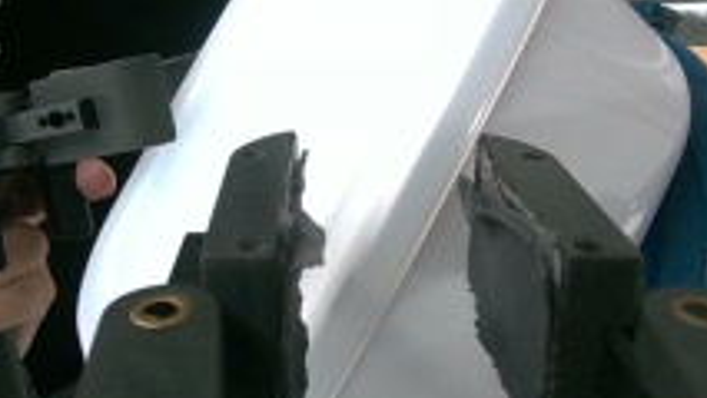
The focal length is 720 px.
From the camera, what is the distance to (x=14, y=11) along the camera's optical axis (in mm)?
980

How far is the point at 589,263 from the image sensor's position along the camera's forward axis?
7.5 centimetres

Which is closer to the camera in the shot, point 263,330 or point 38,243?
point 263,330

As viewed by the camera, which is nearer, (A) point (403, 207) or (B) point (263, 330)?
(B) point (263, 330)

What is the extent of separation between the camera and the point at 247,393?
0.267 feet

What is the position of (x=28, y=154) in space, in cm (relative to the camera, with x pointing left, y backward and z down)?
(9.5, -20.7, -1.3)

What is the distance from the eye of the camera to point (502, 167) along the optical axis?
0.329 feet

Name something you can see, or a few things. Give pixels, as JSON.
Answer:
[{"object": "box", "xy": [406, 8]}]

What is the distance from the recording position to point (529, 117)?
14.3cm

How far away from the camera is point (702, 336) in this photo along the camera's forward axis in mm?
70

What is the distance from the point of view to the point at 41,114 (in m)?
0.19

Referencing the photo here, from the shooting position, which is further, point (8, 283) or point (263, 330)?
point (8, 283)

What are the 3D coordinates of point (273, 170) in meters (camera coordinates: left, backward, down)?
(0.011, -0.101, -0.004)

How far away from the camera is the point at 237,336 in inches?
3.12

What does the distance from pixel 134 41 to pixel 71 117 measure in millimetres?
950

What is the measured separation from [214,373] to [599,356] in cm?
4.1
